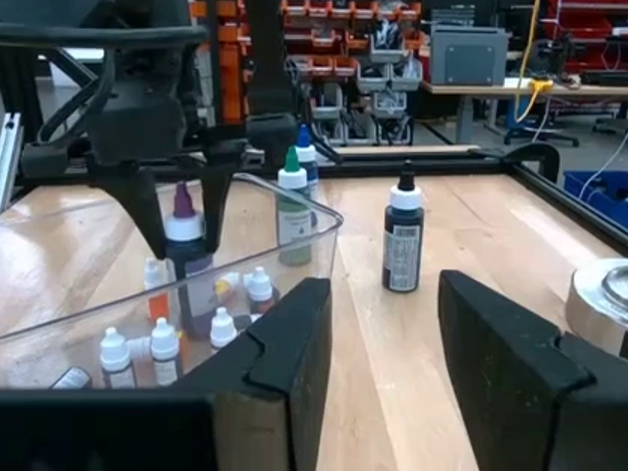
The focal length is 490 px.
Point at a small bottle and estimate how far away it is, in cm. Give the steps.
Position in the image: (404, 209)
Edges: (384, 225), (422, 227)
Apparent size = √((422 − 384)² + (227 − 225)²) = 38 px
Physical size ≈ 3.2 cm
Distance from the camera = focal length × physical size ÷ apparent size = 490 × 3.2 ÷ 38 = 41.3 cm
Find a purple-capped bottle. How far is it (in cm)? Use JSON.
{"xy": [184, 224], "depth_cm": 34.6}
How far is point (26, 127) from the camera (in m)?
0.659
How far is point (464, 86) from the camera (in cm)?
219.7
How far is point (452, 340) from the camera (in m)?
0.096
